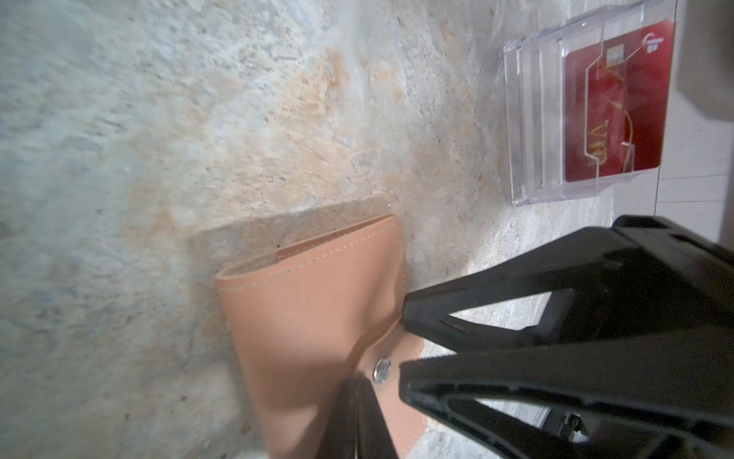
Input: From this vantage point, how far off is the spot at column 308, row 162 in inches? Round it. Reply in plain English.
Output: 4 inches, roughly.
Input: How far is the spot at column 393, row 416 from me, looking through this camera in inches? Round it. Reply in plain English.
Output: That's 5 inches.
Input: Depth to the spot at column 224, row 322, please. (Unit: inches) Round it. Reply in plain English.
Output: 3 inches.
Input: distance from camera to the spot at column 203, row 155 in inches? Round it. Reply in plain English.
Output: Looks like 3 inches.
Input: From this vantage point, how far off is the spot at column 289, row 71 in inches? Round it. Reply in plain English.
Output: Roughly 3 inches from the viewpoint.
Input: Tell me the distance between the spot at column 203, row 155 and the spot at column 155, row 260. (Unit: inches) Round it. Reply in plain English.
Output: They're about 1 inch apart.
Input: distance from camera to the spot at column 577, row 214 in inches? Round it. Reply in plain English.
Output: I'd estimate 13 inches.
